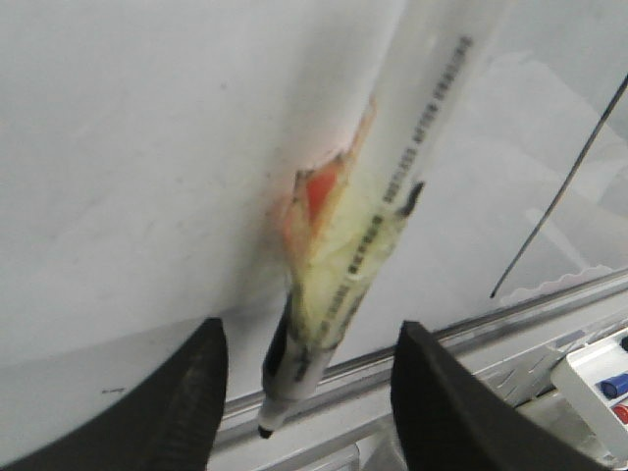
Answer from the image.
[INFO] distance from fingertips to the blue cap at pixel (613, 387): 420 millimetres
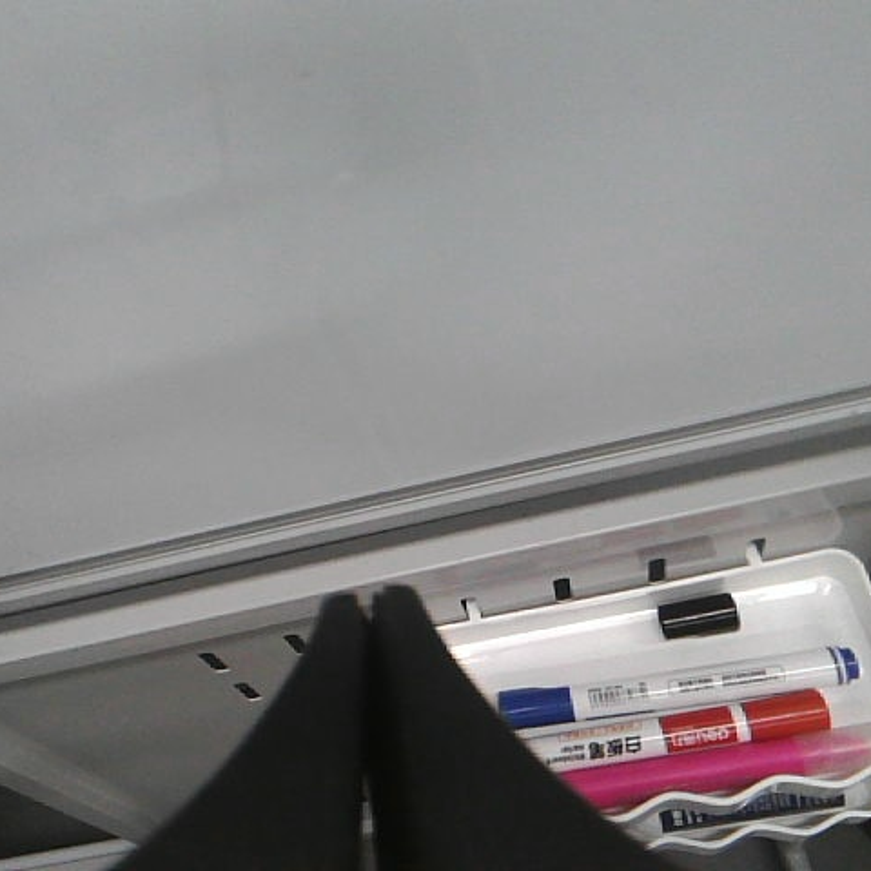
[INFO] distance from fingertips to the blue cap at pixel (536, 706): 286 millimetres
